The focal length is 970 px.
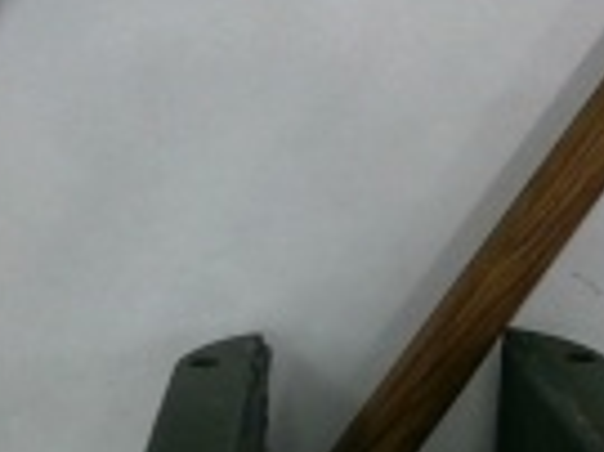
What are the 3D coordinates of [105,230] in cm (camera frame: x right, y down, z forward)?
(-2.2, 0.1, 10.8)

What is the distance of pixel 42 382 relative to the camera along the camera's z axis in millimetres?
108

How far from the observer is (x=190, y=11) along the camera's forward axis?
10.8 cm

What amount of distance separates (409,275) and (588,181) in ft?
0.072

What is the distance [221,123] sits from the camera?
0.353 ft

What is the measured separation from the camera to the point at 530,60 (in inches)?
4.23

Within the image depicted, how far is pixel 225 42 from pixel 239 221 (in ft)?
0.063

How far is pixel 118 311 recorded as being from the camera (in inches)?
4.24

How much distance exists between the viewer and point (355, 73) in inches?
4.23

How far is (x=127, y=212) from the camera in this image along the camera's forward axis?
0.108m

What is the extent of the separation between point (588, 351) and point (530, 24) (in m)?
0.036

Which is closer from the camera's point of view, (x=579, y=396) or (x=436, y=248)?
(x=579, y=396)

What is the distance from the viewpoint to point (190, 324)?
108 millimetres

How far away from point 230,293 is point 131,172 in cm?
1.7

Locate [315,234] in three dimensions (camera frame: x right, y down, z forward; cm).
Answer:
(0.1, 0.1, 10.8)

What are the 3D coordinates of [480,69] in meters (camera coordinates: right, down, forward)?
(0.019, -0.017, 0.107)

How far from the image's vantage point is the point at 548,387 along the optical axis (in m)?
0.082

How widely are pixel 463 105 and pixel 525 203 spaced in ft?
0.042

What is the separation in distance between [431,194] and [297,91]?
18mm

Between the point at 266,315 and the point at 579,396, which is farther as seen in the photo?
the point at 266,315
